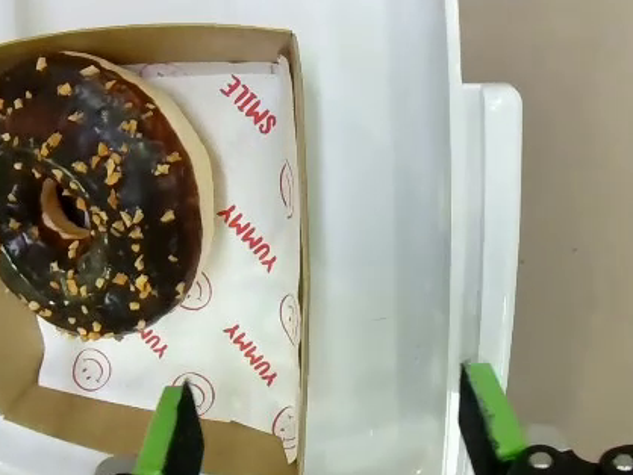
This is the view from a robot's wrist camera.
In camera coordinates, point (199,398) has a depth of 20.1 cm.
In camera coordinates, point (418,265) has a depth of 16.8 cm.
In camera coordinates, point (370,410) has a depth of 18.8 cm.
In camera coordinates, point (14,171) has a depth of 14.8 cm.
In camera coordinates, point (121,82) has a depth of 14.0 cm.
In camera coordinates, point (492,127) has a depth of 13.8 cm.
